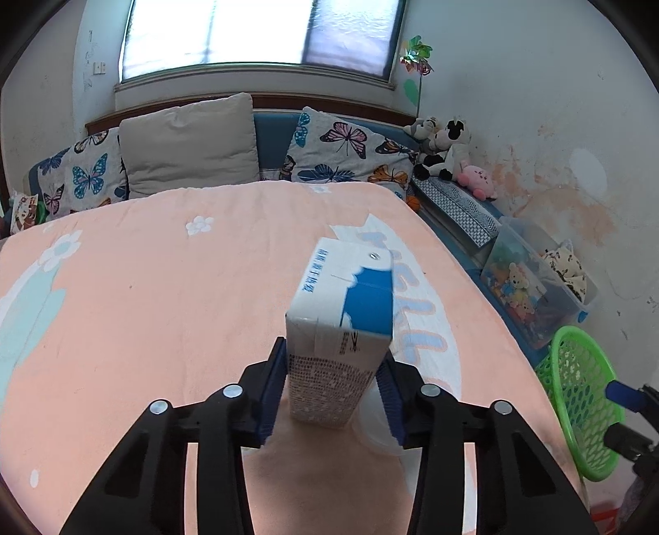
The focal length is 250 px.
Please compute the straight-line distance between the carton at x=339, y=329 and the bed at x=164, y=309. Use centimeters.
around 19.4 cm

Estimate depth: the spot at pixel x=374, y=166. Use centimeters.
around 102.4 cm

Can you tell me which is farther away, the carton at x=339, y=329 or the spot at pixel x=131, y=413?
the spot at pixel x=131, y=413

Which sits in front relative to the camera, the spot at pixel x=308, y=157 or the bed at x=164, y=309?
the bed at x=164, y=309

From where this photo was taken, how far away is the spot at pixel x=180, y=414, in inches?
around 2.7 in

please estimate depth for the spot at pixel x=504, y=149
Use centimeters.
around 84.9 cm

